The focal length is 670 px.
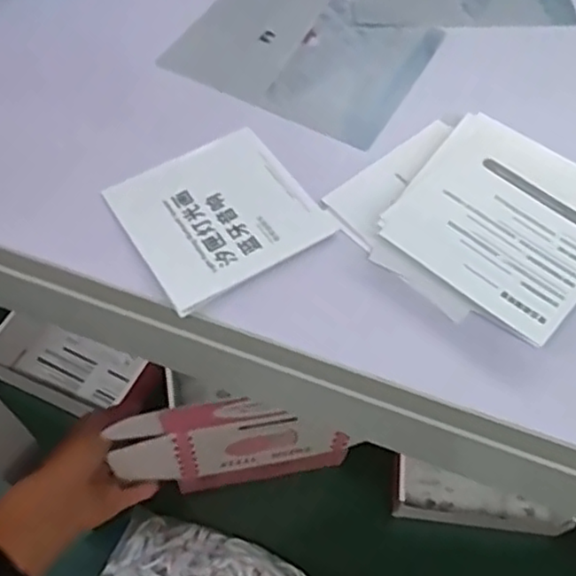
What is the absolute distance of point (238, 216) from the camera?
0.26m

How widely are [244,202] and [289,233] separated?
0.02 m

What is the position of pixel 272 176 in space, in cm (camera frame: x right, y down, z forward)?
(-0.6, -4.5, 27.0)

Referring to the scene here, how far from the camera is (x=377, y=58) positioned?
0.31 meters

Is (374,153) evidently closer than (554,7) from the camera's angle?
Yes

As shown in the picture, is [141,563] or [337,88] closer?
[337,88]

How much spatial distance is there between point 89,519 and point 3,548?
0.229ft

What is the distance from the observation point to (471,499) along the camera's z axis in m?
0.64

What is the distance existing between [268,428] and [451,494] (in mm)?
222

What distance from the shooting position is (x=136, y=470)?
61.4 centimetres

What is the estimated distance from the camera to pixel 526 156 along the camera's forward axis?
0.26 meters

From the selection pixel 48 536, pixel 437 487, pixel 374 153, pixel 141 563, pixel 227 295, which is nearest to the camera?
pixel 227 295

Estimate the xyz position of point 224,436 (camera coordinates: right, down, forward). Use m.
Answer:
(-0.050, 0.118, 0.533)

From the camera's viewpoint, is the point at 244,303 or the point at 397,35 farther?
the point at 397,35

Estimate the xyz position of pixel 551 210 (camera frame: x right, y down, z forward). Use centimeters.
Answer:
(9.9, -2.9, 25.0)

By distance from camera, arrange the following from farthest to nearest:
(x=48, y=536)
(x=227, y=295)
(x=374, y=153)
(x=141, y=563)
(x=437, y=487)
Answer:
(x=437, y=487) → (x=141, y=563) → (x=48, y=536) → (x=374, y=153) → (x=227, y=295)

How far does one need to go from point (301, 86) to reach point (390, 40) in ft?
0.17

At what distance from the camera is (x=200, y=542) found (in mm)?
571

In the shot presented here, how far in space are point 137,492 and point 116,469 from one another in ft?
0.12

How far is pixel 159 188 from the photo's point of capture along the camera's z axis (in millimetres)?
266

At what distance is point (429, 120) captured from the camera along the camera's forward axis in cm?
28.6

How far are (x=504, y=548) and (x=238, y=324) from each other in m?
0.51

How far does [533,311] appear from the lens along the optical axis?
0.23 m
